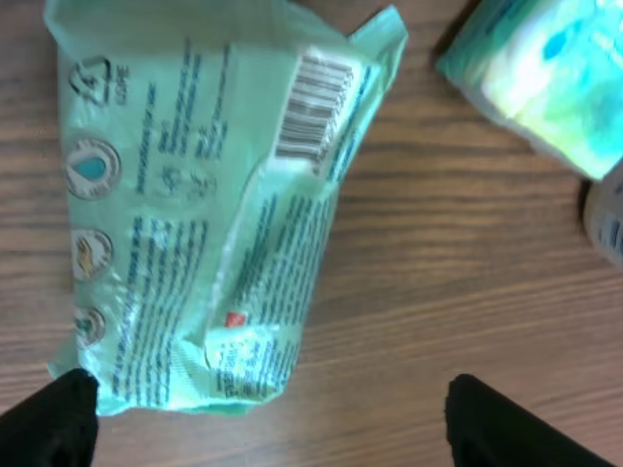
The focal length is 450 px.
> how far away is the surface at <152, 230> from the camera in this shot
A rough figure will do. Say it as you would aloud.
ten centimetres
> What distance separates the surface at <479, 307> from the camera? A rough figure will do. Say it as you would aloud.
nineteen centimetres
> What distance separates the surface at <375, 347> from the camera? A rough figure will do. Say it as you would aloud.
nineteen centimetres
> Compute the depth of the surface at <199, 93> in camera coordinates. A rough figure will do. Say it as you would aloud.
nine centimetres
